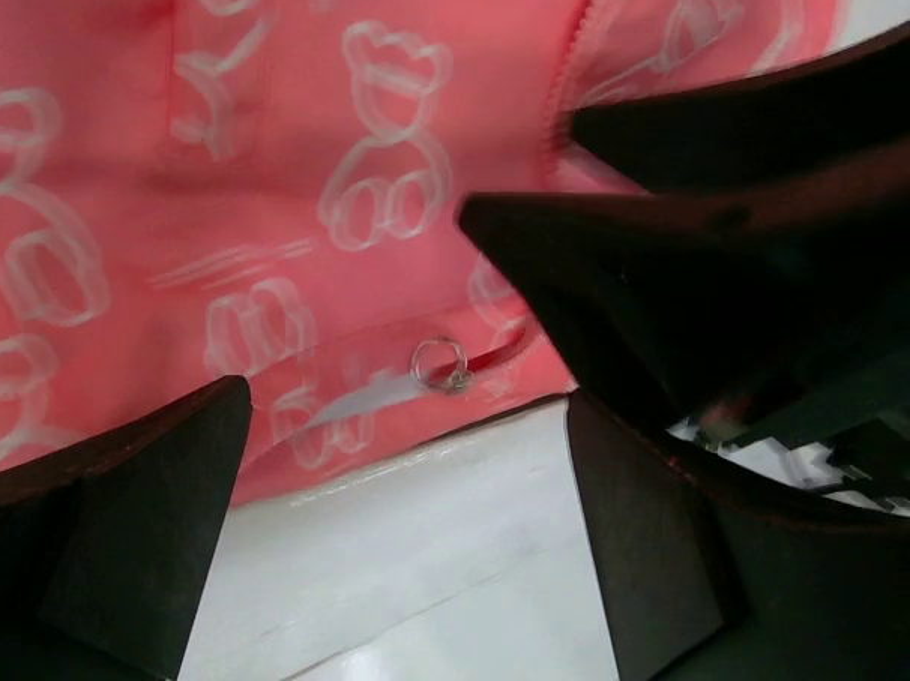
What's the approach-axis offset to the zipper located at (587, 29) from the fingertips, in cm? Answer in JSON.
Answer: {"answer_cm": 10.6}
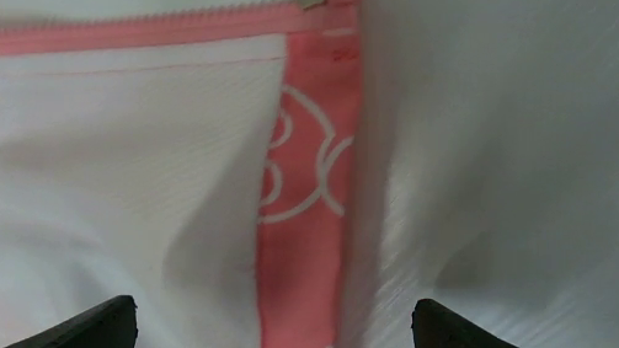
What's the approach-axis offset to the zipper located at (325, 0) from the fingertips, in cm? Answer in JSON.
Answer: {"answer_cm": 5.4}
